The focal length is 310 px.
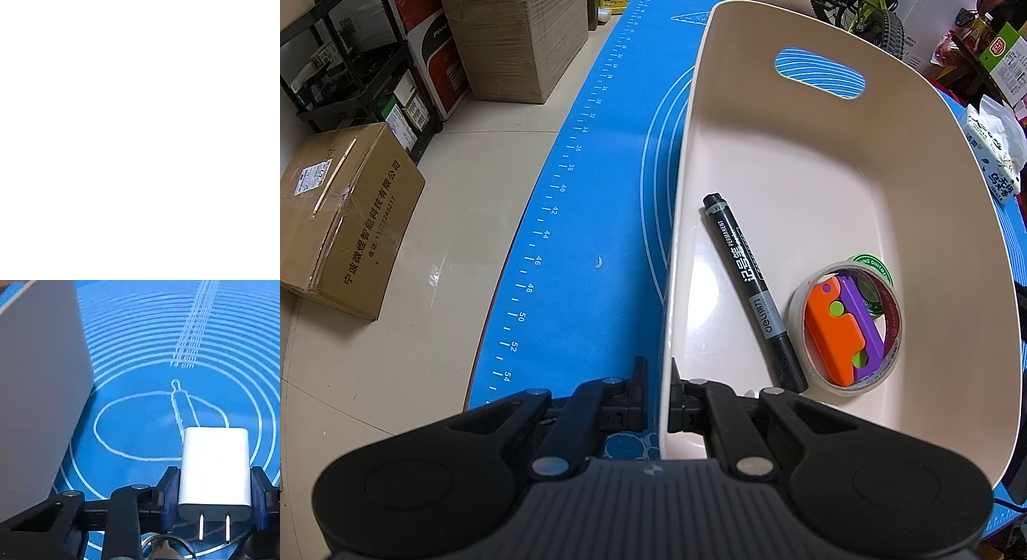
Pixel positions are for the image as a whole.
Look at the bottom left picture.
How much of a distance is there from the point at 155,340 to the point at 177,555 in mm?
205

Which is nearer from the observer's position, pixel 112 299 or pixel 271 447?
pixel 271 447

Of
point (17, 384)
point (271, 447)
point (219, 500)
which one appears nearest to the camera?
point (219, 500)

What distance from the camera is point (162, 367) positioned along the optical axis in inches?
10.56

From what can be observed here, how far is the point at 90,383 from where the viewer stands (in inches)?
9.53

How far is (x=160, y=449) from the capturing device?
21.2cm

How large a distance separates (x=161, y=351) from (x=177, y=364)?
2.5 centimetres

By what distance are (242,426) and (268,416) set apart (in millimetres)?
22

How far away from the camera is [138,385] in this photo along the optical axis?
10.20 inches

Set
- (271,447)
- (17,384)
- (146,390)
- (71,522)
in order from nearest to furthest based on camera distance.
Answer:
(71,522), (17,384), (271,447), (146,390)

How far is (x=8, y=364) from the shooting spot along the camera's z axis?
0.439ft

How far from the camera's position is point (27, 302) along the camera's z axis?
5.47 inches

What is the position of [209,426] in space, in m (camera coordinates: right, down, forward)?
(0.049, 0.004, 0.217)

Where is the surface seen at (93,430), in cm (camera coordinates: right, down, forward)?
(-3.5, 0.8, 23.6)

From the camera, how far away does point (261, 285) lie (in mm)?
343

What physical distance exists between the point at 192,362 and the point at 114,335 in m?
0.10

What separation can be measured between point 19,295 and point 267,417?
178mm

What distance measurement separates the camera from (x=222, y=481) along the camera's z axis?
121 millimetres

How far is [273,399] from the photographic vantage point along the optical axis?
22.1cm

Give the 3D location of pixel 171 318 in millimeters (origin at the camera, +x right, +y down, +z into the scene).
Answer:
(31, -106, 318)

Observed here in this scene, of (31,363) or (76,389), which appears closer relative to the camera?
(31,363)

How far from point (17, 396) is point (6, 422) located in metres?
0.01

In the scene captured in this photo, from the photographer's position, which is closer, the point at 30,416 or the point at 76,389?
the point at 30,416
